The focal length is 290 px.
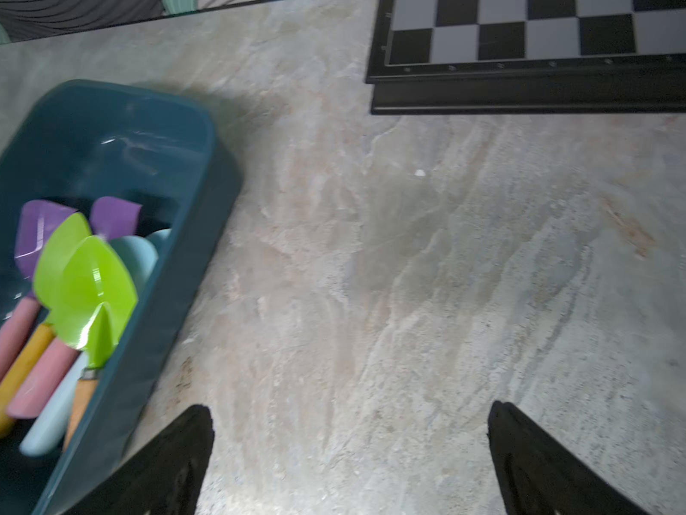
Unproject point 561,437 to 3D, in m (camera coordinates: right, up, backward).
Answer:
(0.152, -0.117, -0.202)

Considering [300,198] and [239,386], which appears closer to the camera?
[239,386]

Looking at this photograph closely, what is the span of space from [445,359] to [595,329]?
11.0 centimetres

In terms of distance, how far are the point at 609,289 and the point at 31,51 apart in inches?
30.80

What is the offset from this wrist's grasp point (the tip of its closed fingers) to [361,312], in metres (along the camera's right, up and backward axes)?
(0.016, 0.006, -0.153)

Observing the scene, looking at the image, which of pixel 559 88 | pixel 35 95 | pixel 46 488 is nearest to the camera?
pixel 46 488

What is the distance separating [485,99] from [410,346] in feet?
0.738

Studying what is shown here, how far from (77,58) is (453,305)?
0.592m

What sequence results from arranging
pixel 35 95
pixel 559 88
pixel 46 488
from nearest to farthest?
1. pixel 46 488
2. pixel 559 88
3. pixel 35 95

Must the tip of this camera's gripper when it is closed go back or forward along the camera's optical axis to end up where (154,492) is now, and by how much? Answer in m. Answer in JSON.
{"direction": "back", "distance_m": 0.022}

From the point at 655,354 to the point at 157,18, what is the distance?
0.657m

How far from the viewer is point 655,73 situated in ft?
0.744

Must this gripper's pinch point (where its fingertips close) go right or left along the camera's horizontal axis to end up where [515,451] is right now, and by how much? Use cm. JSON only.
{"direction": "right", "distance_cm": 4.7}

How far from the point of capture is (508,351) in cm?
22.1

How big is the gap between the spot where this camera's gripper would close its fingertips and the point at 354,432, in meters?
0.153

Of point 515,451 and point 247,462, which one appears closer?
point 515,451

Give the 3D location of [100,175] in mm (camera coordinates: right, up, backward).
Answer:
(-287, 90, -339)

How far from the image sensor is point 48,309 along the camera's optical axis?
310mm

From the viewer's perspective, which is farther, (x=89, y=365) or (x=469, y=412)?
(x=89, y=365)

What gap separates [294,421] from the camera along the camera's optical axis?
9.36 inches

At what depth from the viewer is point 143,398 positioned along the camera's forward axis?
0.251 metres

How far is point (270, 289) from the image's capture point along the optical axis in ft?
0.884

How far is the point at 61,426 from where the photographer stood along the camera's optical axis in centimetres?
25.2

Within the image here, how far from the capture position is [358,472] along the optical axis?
22.0 cm

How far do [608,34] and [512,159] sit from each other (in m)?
0.114

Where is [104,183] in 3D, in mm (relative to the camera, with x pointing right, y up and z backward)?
(-280, 81, -336)

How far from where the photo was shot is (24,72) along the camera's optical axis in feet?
1.404
